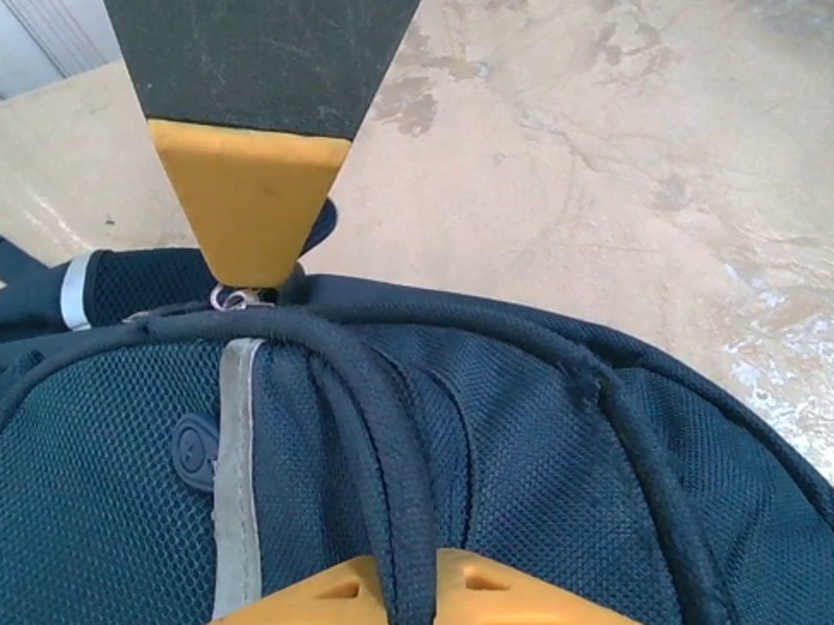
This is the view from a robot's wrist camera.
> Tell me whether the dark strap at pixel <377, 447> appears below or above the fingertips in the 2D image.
above
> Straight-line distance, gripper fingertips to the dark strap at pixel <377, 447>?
about 0.9 inches
